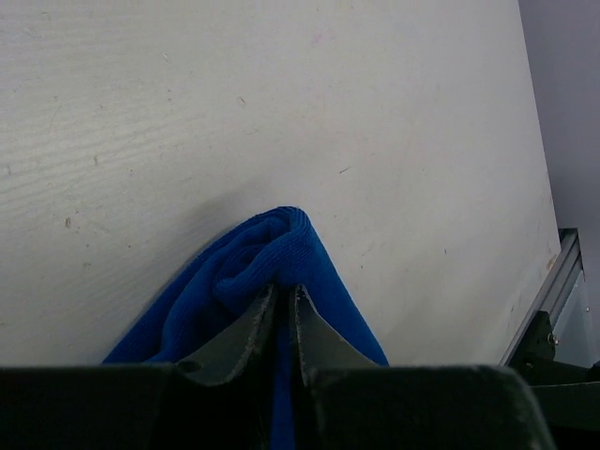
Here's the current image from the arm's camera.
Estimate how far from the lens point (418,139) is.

11.8 inches.

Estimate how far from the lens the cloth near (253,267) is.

5.5 inches.

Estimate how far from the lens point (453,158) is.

13.3 inches.

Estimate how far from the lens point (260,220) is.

6.7 inches.

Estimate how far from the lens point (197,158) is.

6.9 inches.

